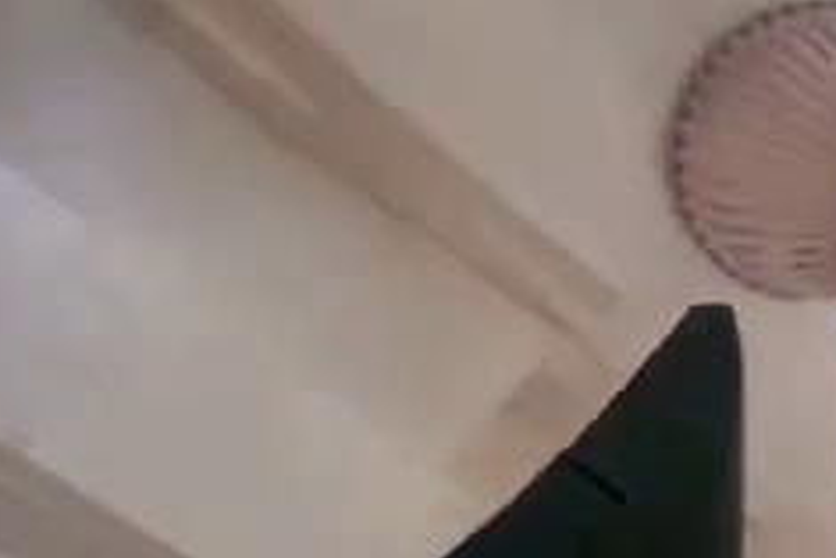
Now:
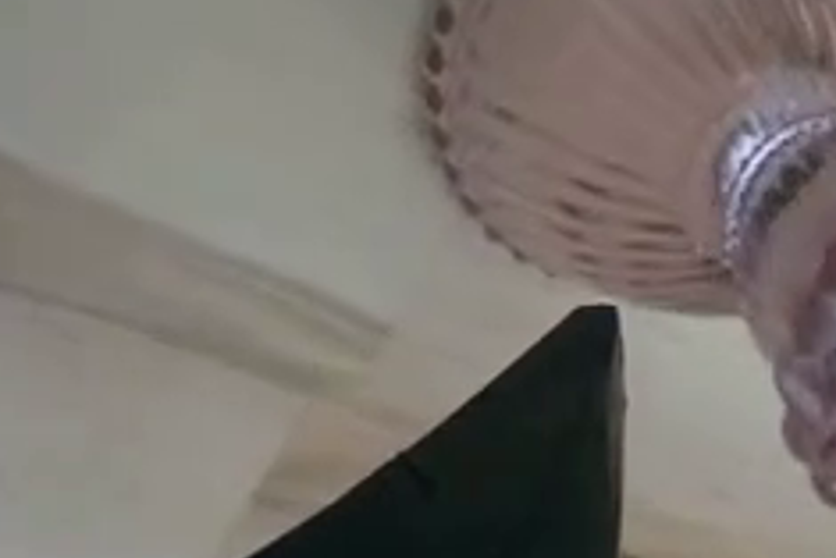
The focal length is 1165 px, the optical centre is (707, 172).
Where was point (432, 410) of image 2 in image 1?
[634, 363]
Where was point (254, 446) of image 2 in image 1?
[517, 361]
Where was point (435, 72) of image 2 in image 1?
[683, 123]
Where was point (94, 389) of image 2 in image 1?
[432, 295]
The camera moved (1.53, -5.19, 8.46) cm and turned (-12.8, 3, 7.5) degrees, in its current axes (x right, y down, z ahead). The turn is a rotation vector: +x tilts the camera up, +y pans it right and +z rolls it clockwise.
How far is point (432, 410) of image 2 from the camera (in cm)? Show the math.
Match in image 1: (634, 363)
Lens distortion: small
Without the rotation = (634, 363) rotated by (12.8, -3, -7.5) degrees = (582, 114)
Shift in y = 114 - 410 = -296 px
Pixels from centre = 114 - 172 = -58 px
Depth = (focal length * move down - pixels from centre * move ahead) / shift = (1165 * (-5.19) - (-58) * 8.46) / (-296) = (-6046.35 - (-490.68)) / (-296) = -5555.67 / (-296) = 18.8 cm
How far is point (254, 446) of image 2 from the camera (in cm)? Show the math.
Match in image 1: (517, 361)
Lens distortion: small
Without the rotation = (517, 361) rotated by (12.8, -3, -7.5) degrees = (466, 127)
Shift in y = 127 - 446 = -319 px
Pixels from centre = 127 - 172 = -45 px
Depth = (focal length * move down - pixels from centre * move ahead) / shift = (1165 * (-5.19) - (-45) * 8.46) / (-319) = (-6046.35 - (-380.7)) / (-319) = -5665.65 / (-319) = 17.8 cm
